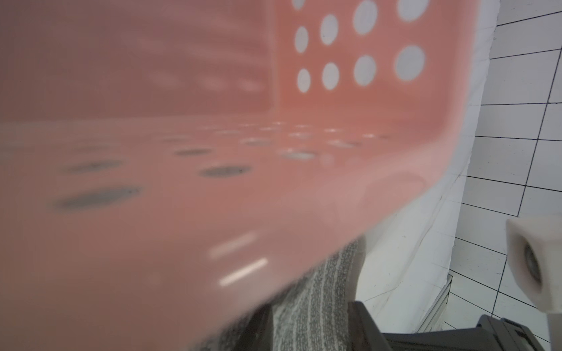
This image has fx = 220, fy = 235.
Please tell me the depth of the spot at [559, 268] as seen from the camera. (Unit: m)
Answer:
Around 0.073 metres
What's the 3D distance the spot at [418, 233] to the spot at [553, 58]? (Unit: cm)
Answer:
Around 35.6 centimetres
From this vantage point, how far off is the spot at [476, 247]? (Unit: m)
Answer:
Around 0.455 metres
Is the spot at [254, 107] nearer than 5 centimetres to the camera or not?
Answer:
No
